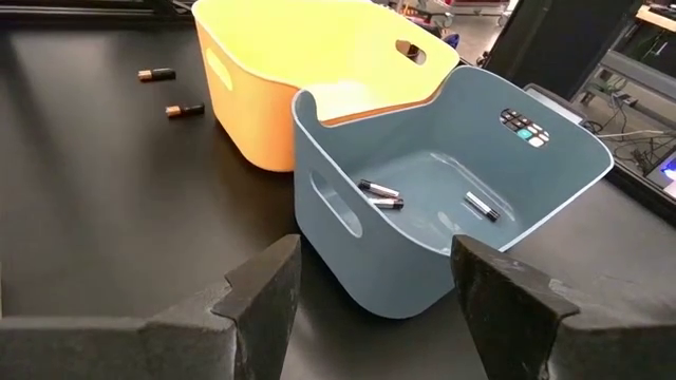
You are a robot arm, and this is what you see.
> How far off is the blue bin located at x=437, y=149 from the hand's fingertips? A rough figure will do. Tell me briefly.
Roughly 36 cm.
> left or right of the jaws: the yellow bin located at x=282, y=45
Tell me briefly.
From what I can see, left.
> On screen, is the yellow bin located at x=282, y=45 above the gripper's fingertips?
Yes.
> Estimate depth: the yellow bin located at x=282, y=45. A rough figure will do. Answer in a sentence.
I'd estimate 46 cm.
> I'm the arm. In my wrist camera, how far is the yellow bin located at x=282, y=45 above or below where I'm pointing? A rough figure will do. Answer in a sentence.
It's 8 cm up.
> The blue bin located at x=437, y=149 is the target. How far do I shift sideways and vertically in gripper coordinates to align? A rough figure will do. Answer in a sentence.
You'd move 11 cm right and 5 cm down.
